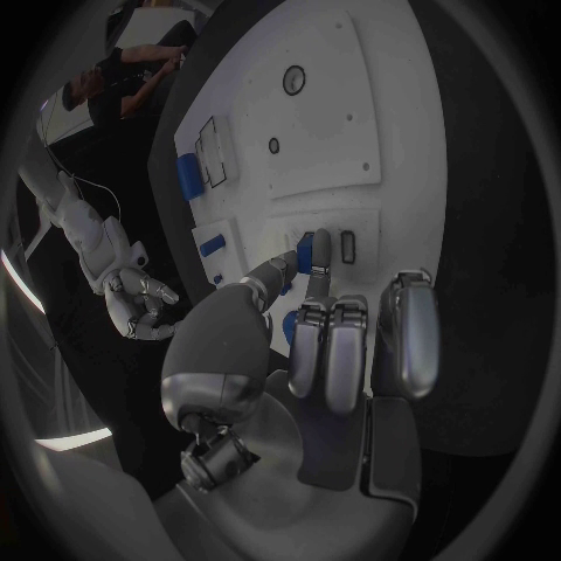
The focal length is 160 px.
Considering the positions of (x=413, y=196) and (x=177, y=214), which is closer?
(x=413, y=196)

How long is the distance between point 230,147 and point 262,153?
58 mm

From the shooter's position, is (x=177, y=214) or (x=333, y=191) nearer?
(x=333, y=191)

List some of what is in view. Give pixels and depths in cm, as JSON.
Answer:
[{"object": "small blue peg", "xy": [309, 253], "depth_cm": 13.3}]

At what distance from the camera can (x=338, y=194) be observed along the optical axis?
12.4 cm

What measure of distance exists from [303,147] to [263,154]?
0.151 ft

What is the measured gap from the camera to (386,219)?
10.7 centimetres

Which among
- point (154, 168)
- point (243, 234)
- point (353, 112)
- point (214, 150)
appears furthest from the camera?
point (154, 168)

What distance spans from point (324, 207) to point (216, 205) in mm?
180

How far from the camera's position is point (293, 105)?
103 millimetres

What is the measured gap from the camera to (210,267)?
0.309 meters

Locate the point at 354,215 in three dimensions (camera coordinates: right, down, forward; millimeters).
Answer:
(56, -41, 115)

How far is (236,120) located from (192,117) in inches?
4.87

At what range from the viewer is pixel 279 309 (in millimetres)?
244

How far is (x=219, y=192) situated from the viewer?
0.219 m

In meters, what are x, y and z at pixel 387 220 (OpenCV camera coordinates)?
(0.082, -0.038, 0.107)

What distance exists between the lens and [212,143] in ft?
0.533

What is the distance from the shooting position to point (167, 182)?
0.347 metres
